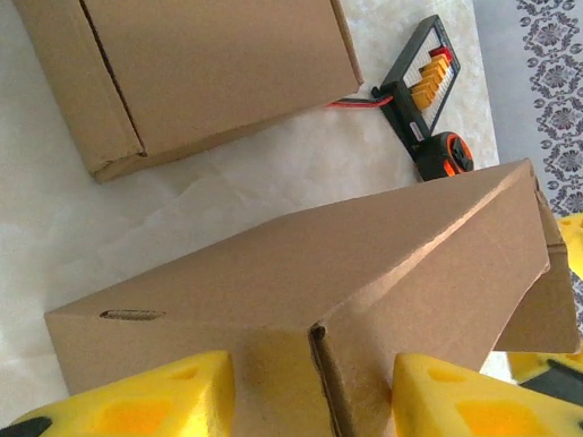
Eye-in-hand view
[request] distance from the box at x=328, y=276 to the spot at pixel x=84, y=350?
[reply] 103 millimetres.
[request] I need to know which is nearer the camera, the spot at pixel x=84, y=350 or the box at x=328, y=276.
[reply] The box at x=328, y=276.
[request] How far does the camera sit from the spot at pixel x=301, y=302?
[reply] 97 millimetres.
